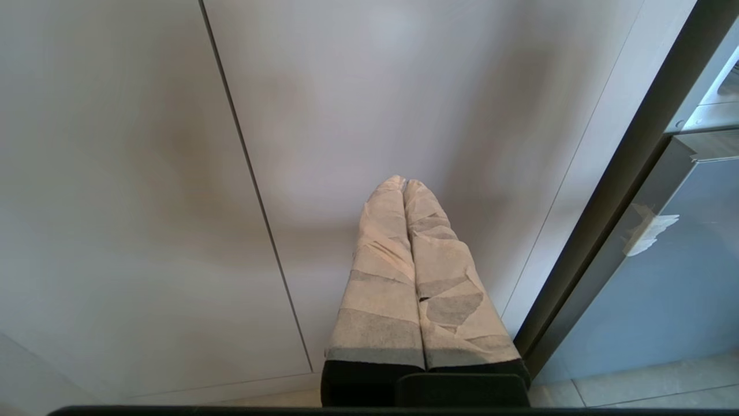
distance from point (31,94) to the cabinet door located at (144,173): 12 centimeters
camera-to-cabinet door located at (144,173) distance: 45 centimeters
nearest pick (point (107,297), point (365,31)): point (365,31)
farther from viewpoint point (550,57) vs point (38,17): point (550,57)
